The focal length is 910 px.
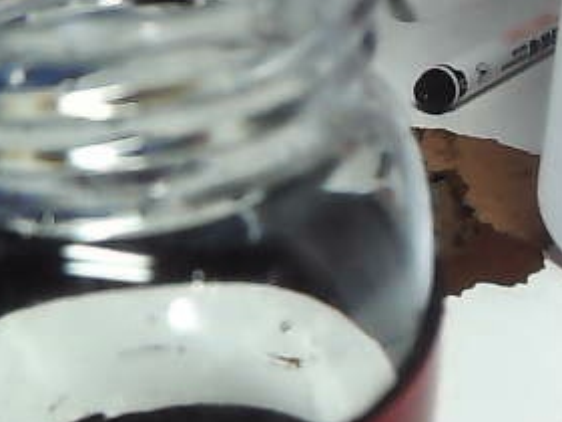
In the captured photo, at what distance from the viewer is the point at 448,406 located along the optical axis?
0.218 m

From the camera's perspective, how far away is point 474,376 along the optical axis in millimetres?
227

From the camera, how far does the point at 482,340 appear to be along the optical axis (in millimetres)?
239

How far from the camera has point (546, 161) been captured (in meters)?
0.255

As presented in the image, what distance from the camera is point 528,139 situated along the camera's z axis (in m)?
0.333

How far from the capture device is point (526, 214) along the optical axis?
11.42 inches

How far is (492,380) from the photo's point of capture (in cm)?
22.6

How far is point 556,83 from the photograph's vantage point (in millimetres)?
245
